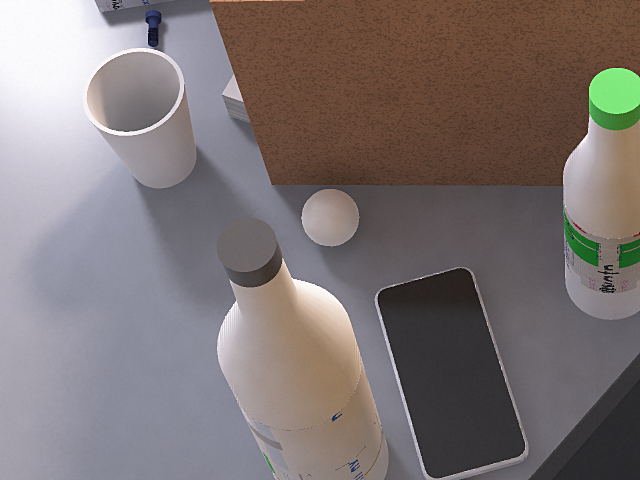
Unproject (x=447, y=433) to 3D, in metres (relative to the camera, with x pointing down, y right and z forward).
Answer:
(0.125, 0.082, 1.035)

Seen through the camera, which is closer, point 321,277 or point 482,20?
point 482,20

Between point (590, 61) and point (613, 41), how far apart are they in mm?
25

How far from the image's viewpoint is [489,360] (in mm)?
1055

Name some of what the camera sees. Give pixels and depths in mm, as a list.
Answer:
- bolt (153, 26): 1222 mm
- ball (330, 217): 1089 mm

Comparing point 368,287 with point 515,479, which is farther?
point 368,287

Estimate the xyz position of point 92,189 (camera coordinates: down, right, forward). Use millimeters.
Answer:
(-37, -166, 1172)

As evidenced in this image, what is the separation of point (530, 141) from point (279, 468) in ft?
0.919

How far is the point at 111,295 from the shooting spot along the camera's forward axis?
112.8 centimetres

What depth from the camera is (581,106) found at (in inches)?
40.41

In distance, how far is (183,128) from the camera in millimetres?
1113

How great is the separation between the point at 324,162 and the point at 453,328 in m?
0.150

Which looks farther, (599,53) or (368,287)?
(368,287)

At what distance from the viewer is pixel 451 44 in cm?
97.8

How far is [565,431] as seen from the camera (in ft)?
3.389

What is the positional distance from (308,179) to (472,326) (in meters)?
0.166

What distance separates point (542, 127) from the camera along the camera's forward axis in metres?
1.053

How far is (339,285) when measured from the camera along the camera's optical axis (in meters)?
1.106
